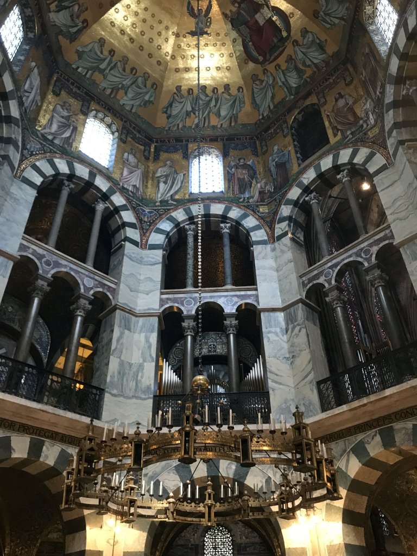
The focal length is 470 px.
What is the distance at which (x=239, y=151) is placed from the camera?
15.5 metres

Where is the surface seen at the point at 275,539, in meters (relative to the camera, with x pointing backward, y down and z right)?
(-10.38, 5.73, 1.47)

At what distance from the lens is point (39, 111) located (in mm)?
13148

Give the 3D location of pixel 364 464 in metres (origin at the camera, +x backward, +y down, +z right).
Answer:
(-8.15, 3.20, 2.67)

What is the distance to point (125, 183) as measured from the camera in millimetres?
14047

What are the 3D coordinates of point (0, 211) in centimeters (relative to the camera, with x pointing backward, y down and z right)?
(-1034, -145, -453)

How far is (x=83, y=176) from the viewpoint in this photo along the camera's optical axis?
1291 centimetres

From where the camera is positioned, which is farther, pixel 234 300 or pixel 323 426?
pixel 234 300

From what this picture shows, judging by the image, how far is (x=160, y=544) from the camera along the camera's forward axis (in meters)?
10.7

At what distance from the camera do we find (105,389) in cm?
988

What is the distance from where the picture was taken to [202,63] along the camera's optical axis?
16062 millimetres

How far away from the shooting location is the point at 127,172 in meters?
14.3

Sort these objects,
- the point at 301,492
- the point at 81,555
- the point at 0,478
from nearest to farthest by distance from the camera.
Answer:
the point at 301,492 < the point at 81,555 < the point at 0,478

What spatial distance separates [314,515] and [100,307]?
7.66 metres

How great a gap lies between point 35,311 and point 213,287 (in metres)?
5.17

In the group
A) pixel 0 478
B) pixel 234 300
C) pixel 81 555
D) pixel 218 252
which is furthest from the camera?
pixel 218 252

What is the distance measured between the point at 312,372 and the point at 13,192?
7850 mm

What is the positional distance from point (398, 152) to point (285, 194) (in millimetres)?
3380

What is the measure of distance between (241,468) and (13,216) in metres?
7.25

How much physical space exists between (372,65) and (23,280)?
10.6m

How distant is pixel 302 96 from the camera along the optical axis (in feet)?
48.3

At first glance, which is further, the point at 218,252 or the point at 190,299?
the point at 218,252

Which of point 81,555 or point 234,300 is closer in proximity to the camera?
point 81,555
